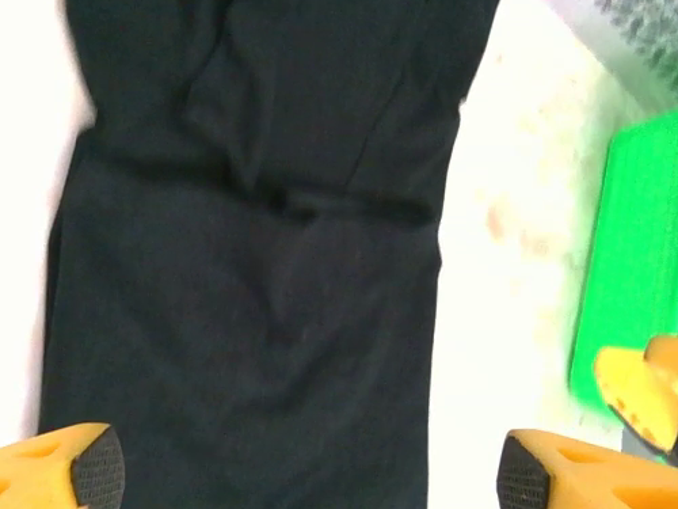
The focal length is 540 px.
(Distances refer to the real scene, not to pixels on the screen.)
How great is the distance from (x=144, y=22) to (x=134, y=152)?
62mm

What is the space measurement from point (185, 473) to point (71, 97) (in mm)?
192

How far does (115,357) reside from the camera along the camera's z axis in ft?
0.799

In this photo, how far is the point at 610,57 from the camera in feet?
1.886

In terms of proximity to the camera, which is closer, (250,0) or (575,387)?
(250,0)

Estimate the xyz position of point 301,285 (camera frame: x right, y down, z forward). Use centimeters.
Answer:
(-2.2, 1.8, 31.5)

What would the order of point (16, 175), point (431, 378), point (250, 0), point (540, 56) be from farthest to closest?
point (540, 56) > point (431, 378) > point (250, 0) > point (16, 175)

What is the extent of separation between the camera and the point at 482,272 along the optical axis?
17.83 inches

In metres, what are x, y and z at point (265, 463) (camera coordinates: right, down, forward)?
(-0.042, 0.119, 0.301)

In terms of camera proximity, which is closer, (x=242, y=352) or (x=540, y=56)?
(x=242, y=352)

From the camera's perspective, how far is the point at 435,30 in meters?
0.383

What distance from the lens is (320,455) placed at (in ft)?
1.081

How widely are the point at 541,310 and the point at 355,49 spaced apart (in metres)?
0.318

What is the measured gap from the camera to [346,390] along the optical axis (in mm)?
342

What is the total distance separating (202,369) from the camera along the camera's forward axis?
0.274m

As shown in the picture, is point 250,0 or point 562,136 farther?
point 562,136

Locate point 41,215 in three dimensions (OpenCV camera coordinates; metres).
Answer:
(-0.132, -0.018, 0.229)

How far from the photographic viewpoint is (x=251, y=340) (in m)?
0.293

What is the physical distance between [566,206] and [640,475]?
51.0 cm

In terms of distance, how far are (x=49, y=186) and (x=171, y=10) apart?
0.103 meters

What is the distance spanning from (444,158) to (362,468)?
8.84 inches

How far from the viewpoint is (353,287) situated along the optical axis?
1.126 feet

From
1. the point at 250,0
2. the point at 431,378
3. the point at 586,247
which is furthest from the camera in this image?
the point at 586,247
